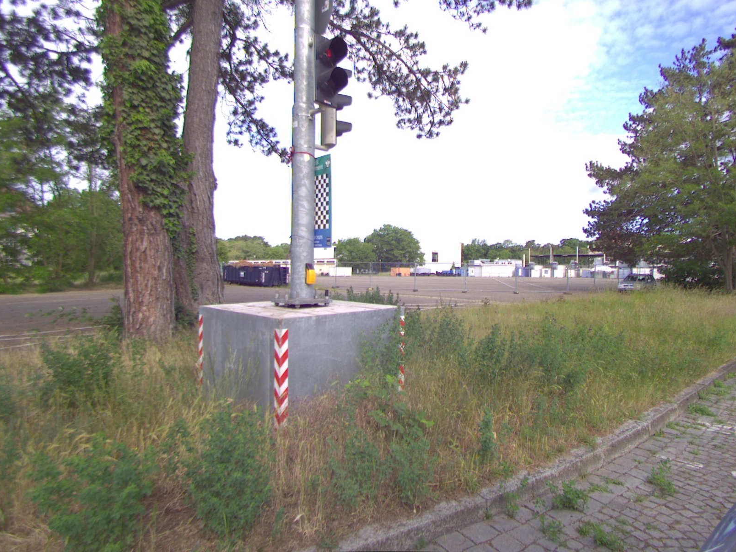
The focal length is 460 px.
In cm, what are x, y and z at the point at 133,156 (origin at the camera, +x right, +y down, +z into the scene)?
(-304, -150, 607)

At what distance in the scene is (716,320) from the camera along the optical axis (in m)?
9.67

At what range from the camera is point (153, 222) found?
20.5ft

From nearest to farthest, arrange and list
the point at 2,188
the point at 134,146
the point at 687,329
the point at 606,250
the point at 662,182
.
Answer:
the point at 134,146 < the point at 687,329 < the point at 2,188 < the point at 662,182 < the point at 606,250

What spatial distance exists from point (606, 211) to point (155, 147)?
36670 millimetres

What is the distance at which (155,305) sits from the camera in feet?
20.8

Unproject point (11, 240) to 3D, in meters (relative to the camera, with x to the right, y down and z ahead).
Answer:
(-18.84, -1.80, 25.07)

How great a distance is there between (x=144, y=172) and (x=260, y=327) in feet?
12.0

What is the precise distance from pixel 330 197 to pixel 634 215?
1499 inches

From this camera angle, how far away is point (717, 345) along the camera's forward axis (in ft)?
26.4

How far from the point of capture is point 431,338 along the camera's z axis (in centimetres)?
639

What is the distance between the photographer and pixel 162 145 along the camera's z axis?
622cm

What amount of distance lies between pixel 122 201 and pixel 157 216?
46cm

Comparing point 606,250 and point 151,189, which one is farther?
point 606,250

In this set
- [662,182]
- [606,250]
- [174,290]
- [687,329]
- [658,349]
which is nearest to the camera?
[174,290]

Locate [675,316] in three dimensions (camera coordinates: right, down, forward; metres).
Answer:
(6.72, 0.84, 9.66)

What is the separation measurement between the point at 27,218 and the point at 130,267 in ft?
73.9

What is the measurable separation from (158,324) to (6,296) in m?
19.3

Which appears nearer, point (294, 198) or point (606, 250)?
point (294, 198)

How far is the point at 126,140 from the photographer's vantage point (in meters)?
6.01

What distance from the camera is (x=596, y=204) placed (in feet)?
115

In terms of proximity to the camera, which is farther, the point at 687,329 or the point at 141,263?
the point at 687,329

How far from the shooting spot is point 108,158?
6.38 meters
